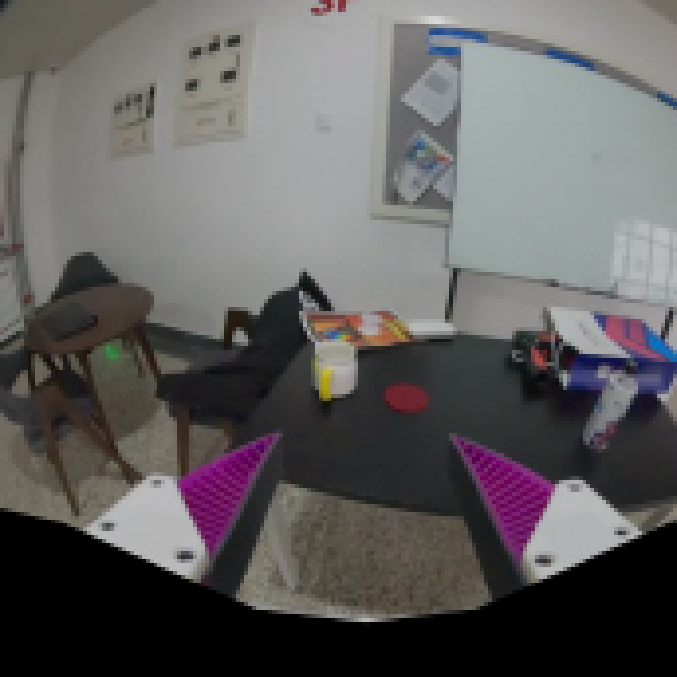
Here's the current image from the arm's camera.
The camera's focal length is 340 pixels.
Tell me the distance from the camera to the cluttered box at (612, 348). Report lengths in m. A rough figure will do. Just the number. -> 0.7
How far is the surface at (438, 100) from me, looking through this camera (m)? A rough figure will do. Just the number. -> 1.2
Work out how much farther the surface at (234, 297) lies from the camera than the surface at (383, 261) does. Report lengths in m. A rough figure will do. Just the number. -> 0.4
What's the camera's distance to the surface at (490, 273) (m)? A rough figure will do. Just the number. -> 1.1
What's the straight distance from the cluttered box at (612, 348) over to the surface at (383, 261) (m)? A rough figure will do. Just the number. -> 1.2
